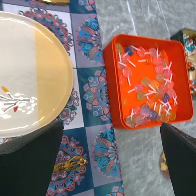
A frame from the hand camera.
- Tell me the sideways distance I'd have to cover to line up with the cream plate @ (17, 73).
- Laterally, the cream plate @ (17, 73) lies away from the gripper tips by 16.4 cm to the left.
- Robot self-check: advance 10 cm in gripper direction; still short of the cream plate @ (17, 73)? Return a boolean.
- true
